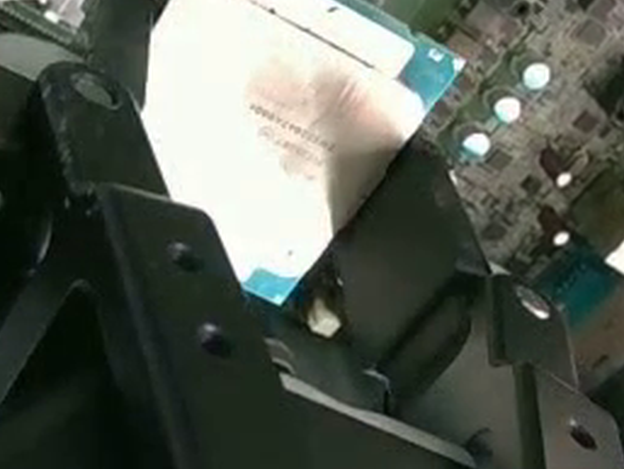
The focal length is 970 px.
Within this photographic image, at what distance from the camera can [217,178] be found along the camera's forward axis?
0.151m

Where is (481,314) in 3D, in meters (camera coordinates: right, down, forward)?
(0.021, 0.010, 0.125)

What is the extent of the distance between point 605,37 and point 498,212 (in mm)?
64

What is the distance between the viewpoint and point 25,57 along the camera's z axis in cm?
12.3

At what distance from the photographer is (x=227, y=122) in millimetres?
146

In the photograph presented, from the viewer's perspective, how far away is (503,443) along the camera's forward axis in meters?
0.101

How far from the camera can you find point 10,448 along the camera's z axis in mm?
72

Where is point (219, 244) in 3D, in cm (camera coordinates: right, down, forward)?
(-0.9, 0.1, 9.4)

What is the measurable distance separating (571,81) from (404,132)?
15.7 centimetres

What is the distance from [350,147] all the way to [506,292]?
0.036m

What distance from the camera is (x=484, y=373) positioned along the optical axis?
0.115 meters

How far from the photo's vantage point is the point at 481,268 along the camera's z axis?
5.28 inches

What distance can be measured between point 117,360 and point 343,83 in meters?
0.076

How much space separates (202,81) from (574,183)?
19.6cm

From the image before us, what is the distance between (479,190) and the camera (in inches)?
12.22

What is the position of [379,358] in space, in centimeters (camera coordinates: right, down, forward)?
(0.9, 1.7, 13.9)

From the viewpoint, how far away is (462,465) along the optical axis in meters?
0.099

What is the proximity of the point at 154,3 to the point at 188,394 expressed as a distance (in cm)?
8.2
